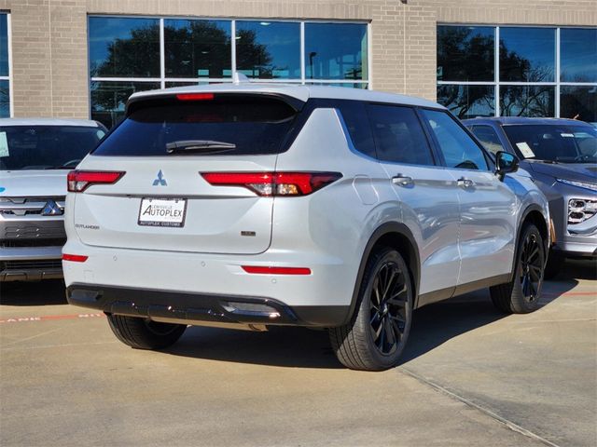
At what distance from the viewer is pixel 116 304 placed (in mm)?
5461

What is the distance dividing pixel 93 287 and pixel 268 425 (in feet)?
5.01

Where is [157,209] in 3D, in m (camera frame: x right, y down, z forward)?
(-0.82, -0.08, 5.35)

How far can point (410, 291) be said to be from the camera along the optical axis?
6.03 meters

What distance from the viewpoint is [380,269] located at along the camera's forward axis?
5.66m

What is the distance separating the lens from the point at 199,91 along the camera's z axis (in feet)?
18.2

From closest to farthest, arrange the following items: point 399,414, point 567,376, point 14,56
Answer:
point 399,414
point 567,376
point 14,56

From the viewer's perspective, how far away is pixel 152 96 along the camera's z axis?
18.8 feet

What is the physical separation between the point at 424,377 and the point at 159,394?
1.62 metres

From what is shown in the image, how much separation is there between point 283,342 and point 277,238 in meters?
1.91

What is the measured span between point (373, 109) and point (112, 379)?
2412 mm

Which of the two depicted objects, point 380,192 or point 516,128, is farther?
point 516,128

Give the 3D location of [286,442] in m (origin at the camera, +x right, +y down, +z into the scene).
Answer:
(-0.06, 1.05, 4.39)

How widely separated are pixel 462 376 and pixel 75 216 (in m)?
2.60

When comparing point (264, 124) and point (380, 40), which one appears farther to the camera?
point (380, 40)

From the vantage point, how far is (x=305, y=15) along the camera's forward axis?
17.1 metres

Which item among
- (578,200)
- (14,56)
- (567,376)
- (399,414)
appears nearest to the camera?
(399,414)

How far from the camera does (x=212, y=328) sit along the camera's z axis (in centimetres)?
734

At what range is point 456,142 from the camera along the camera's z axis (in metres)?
7.03

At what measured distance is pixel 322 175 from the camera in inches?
203

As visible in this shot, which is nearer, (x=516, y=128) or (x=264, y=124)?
(x=264, y=124)

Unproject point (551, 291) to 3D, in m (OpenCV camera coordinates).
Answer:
(2.57, 0.69, 9.29)

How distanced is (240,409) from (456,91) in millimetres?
14294
